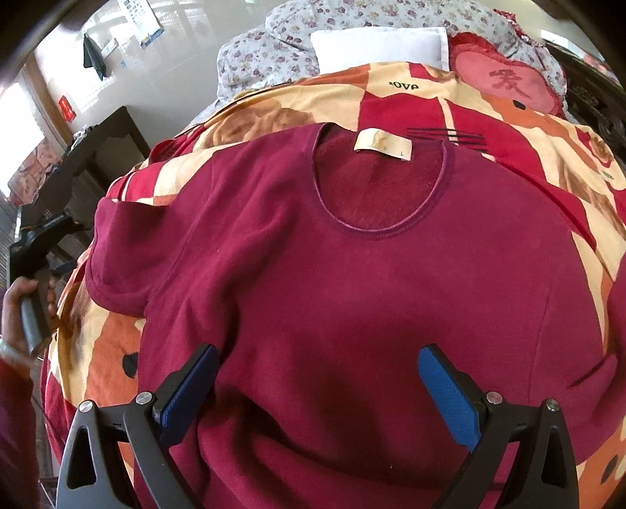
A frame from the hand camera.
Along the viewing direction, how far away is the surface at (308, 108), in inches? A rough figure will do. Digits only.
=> 11
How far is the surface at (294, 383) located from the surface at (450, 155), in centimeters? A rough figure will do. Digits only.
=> 19
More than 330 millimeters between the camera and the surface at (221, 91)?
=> Yes
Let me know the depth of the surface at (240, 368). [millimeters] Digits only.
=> 139
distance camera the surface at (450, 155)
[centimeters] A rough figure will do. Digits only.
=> 14
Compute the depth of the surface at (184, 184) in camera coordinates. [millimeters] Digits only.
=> 229
